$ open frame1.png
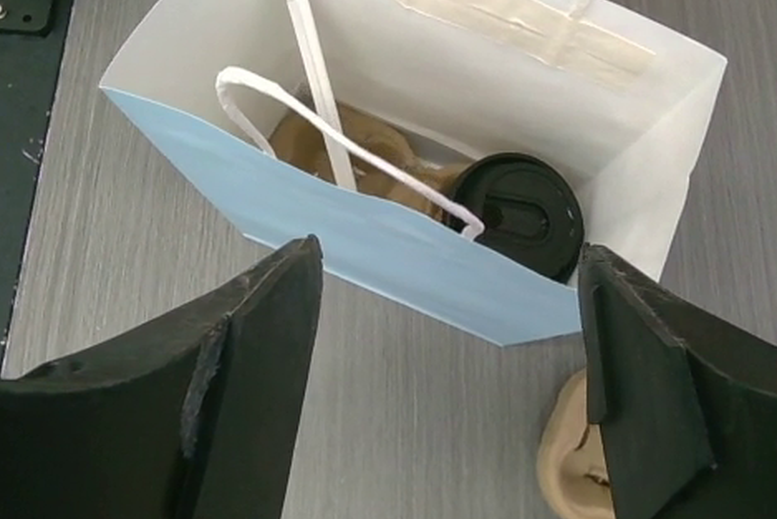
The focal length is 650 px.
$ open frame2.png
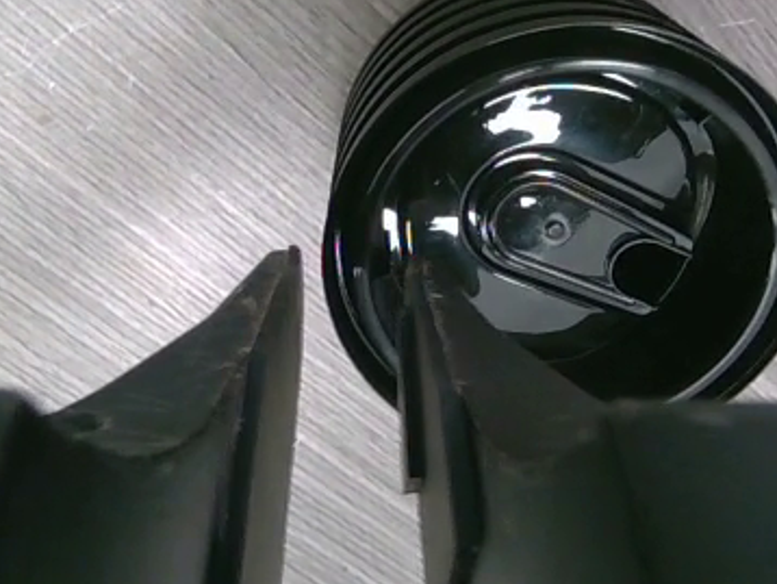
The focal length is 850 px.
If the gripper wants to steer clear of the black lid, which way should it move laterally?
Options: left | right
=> left
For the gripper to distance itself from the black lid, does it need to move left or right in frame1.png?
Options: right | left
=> left
